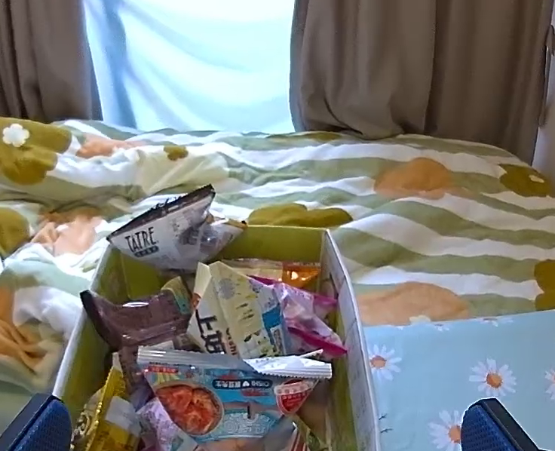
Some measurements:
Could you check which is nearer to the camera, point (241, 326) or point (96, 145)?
point (241, 326)
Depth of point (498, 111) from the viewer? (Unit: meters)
1.58 m
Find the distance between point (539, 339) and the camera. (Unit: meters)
0.53 m
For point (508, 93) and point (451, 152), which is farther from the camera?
point (508, 93)
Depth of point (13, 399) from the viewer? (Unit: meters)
0.67 m
